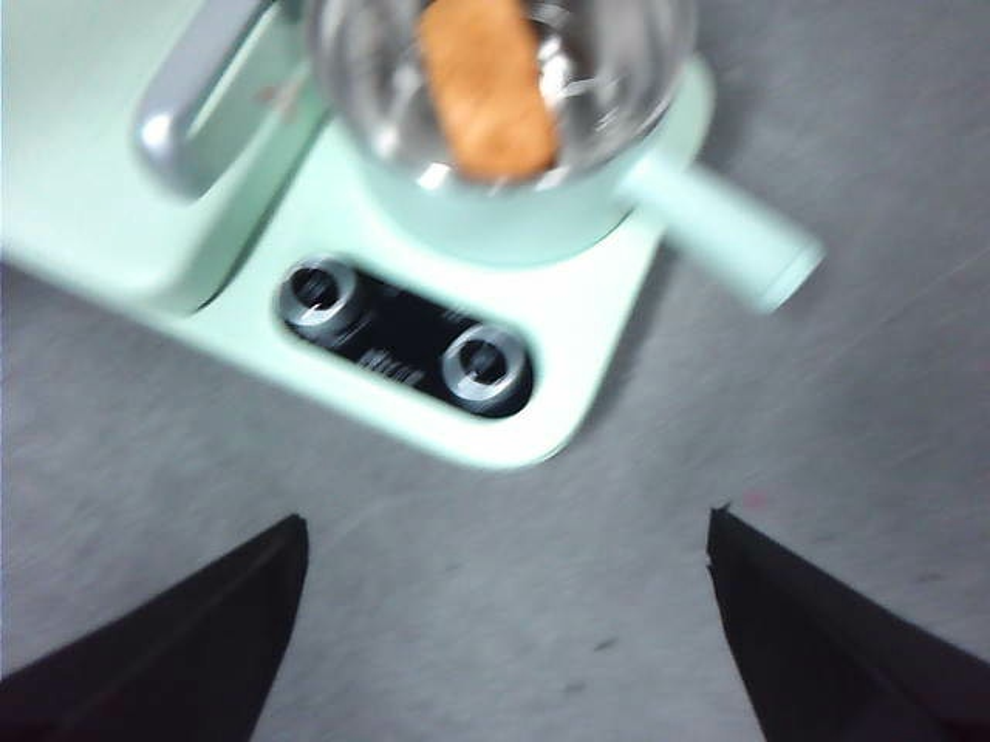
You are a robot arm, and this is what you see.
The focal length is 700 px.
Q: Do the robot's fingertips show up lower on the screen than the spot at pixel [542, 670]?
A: no
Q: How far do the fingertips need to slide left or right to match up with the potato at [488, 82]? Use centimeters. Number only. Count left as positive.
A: 0.8
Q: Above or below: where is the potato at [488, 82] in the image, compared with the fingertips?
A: above
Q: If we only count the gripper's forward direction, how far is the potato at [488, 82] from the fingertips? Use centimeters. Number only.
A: 19.8
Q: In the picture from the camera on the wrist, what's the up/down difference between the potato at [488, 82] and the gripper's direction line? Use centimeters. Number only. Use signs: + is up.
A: 7.8
